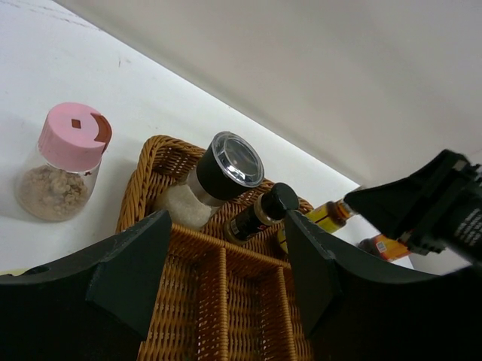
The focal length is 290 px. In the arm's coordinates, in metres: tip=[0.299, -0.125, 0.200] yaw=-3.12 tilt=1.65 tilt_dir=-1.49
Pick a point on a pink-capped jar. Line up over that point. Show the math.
Pink-capped jar: pixel (57, 178)
Spot straight below the gripper: (102, 322)
Offset right in the picture ≈ -0.083 m
Offset up in the picture ≈ 0.079 m
Picture right, in the arm's axes = (cos(yaw), sin(yaw)) = (cos(-3.12), sin(-3.12)) = (-1.000, -0.022)
Picture up, in the arm's axes = (-sin(yaw), cos(yaw)) = (0.022, -1.000)
Move = offset right * picture right + offset up * picture up = -0.083 * (-1.000, -0.022) + 0.079 * (0.022, -1.000) = (0.085, -0.077) m
Target = tip + move = (0.299, -0.125) + (0.085, -0.077) = (0.384, -0.202) m
Length of the move = sqrt(0.085^2 + (-0.077)^2) = 0.115 m
Lined up before the move (within 0.02 m)? 0.115 >= 0.02, so no
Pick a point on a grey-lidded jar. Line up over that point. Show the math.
Grey-lidded jar: pixel (230, 169)
Spot straight below the gripper: (102, 322)
Offset right in the picture ≈ 0.034 m
Offset up in the picture ≈ 0.100 m
Picture right, in the arm's axes = (cos(yaw), sin(yaw)) = (cos(-3.12), sin(-3.12)) = (-1.000, -0.022)
Picture up, in the arm's axes = (-sin(yaw), cos(yaw)) = (0.022, -1.000)
Move = offset right * picture right + offset up * picture up = 0.034 * (-1.000, -0.022) + 0.100 * (0.022, -1.000) = (-0.032, -0.101) m
Target = tip + move = (0.299, -0.125) + (-0.032, -0.101) = (0.267, -0.226) m
Length of the move = sqrt((-0.032)^2 + (-0.101)^2) = 0.106 m
Lined up before the move (within 0.02 m)? 0.106 >= 0.02, so no
